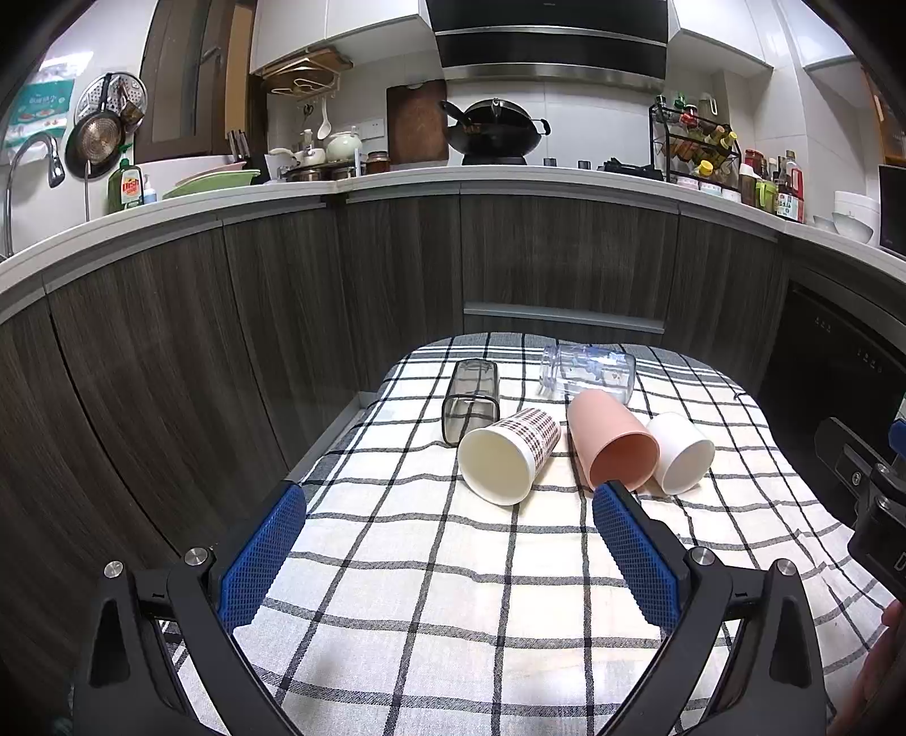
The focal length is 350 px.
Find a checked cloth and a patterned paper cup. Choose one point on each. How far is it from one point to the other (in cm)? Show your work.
Checked cloth: at (419, 607), depth ≈ 20.7 cm
Patterned paper cup: at (501, 458), depth ≈ 27.8 cm
Difference in the image plane ≈ 11.4 cm
Depth difference = 27.8 − 20.7 = 7.1 cm
Distance = √(difference in the image plane² + depth difference²) = √(11.4² + 7.1²) = 13.4 cm
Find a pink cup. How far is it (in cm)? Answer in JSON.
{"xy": [593, 415], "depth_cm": 31.0}
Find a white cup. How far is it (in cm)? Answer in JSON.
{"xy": [687, 453], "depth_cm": 25.7}
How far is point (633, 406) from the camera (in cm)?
42.0
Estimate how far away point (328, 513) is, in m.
0.28
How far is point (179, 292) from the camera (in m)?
0.47
